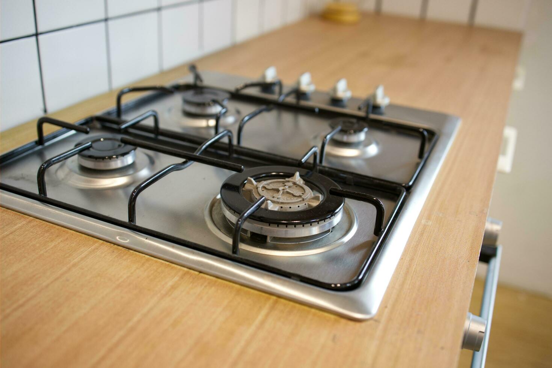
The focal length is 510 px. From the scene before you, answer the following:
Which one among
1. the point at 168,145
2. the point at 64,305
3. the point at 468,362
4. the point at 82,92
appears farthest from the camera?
the point at 468,362

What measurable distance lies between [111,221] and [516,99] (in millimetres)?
1922

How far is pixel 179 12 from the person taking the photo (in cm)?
121

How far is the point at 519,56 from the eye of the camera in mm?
1907

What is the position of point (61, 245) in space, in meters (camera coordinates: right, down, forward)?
(-0.23, 0.07, 0.54)

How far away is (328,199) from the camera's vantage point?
598 millimetres

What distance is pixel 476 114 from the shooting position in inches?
42.3

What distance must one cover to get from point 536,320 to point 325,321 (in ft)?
6.31

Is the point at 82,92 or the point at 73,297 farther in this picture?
the point at 82,92

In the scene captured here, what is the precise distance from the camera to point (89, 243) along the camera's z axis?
21.7 inches

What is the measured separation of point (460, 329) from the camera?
1.54 feet

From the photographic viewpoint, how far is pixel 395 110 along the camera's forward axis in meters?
1.04

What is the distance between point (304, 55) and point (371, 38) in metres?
0.38

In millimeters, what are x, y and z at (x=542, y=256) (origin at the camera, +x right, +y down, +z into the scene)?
(1149, 312, 2209)

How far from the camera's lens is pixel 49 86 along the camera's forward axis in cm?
88

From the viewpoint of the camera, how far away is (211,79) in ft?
3.76

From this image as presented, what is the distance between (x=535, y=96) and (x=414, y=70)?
94cm

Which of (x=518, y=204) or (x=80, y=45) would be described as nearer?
(x=80, y=45)

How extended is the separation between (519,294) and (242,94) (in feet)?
5.84

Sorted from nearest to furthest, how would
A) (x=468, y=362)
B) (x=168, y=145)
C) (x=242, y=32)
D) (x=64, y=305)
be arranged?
(x=64, y=305)
(x=168, y=145)
(x=242, y=32)
(x=468, y=362)

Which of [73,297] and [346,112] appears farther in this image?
[346,112]

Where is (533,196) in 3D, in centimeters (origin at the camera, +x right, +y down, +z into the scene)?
(108, 5, 214)

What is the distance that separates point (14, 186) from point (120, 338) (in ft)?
1.05
